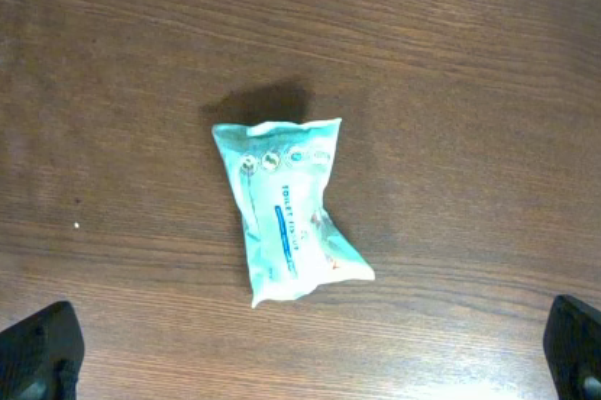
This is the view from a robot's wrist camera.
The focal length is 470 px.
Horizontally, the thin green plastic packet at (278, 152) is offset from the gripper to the left.
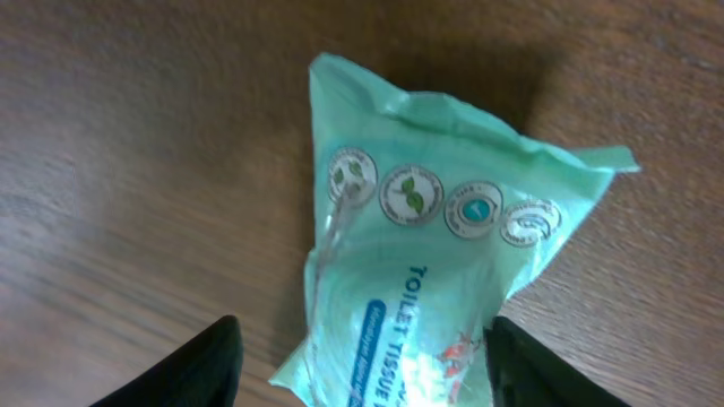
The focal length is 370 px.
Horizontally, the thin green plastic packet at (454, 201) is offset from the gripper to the right.
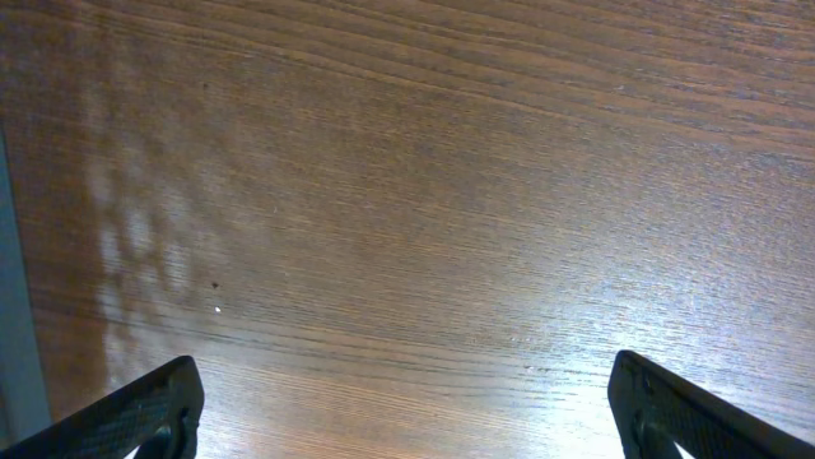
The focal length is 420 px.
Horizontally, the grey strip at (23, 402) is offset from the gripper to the left.
